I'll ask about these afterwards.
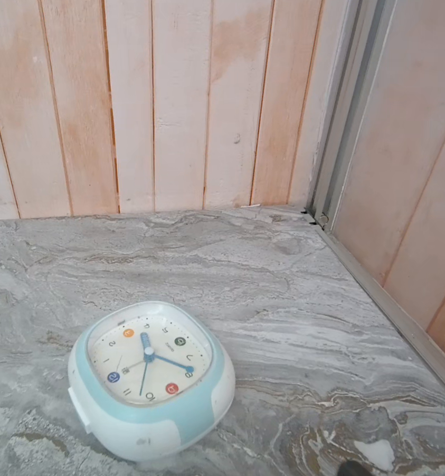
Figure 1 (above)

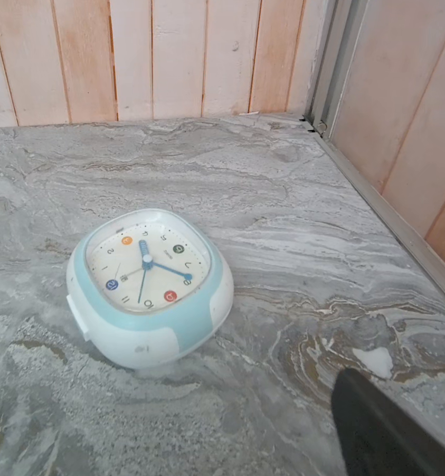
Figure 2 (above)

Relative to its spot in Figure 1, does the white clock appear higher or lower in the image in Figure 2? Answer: higher
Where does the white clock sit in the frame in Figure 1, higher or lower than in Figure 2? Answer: lower
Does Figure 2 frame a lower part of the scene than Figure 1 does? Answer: yes
